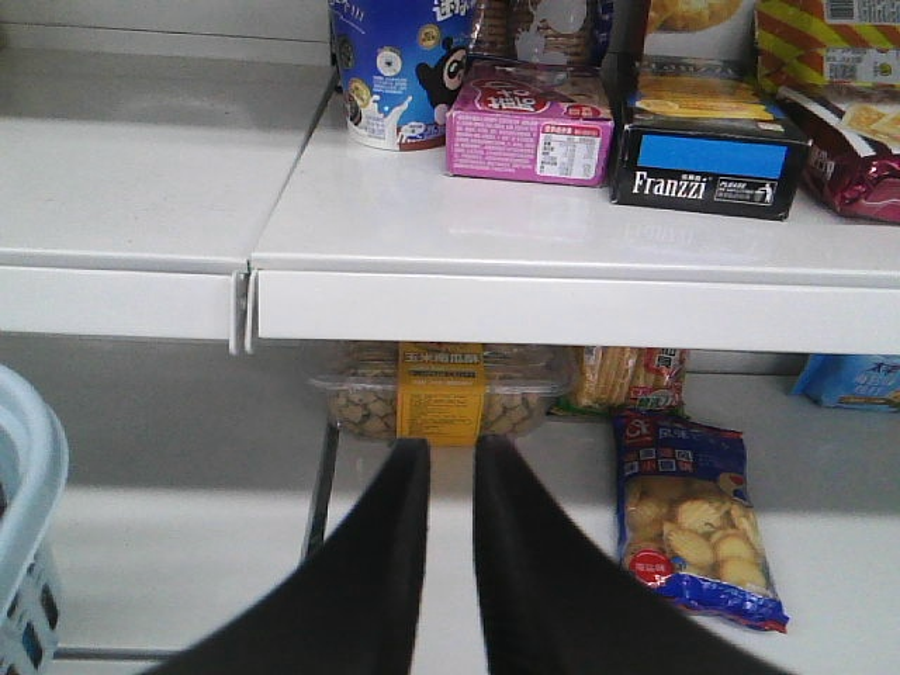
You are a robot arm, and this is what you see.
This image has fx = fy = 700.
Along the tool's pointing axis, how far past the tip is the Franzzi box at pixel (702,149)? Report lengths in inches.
Around 9.2 inches forward.
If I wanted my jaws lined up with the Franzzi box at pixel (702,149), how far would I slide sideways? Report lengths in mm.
121 millimeters to the right to line up with the Franzzi box at pixel (702,149).
